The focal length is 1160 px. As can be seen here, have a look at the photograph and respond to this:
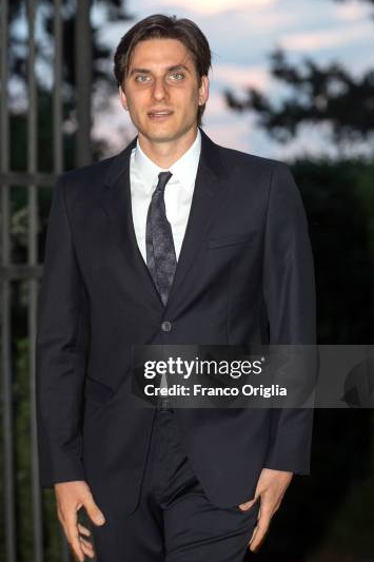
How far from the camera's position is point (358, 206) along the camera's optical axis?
7329 millimetres

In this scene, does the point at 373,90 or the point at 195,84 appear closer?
the point at 195,84

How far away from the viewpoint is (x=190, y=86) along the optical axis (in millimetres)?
2923

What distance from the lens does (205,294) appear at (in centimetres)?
288

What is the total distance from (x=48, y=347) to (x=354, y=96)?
1268 centimetres

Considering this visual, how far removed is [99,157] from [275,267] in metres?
6.69

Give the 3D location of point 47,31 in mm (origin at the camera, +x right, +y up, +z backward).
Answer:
(-1171, 2102, -9754)

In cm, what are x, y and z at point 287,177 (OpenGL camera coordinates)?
(25, 26, -295)

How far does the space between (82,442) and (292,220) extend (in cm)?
80

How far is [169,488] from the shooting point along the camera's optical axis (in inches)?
113

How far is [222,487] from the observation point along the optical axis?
284 centimetres

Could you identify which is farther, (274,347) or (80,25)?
(80,25)

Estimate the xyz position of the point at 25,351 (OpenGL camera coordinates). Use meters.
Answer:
(-0.85, -0.37, -6.16)

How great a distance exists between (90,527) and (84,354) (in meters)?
1.86

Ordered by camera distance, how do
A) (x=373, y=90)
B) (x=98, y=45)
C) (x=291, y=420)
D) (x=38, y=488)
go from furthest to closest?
(x=373, y=90) → (x=98, y=45) → (x=38, y=488) → (x=291, y=420)

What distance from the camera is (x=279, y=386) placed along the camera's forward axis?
286cm

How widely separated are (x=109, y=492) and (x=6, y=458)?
1.66m

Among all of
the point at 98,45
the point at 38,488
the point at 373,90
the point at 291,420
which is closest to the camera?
the point at 291,420

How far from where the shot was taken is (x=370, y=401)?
7.12 metres

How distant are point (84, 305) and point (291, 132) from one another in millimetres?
12426

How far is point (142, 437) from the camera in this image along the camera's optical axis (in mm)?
2892

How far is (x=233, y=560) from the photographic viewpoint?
2.88 metres

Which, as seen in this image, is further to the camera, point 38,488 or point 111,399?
point 38,488
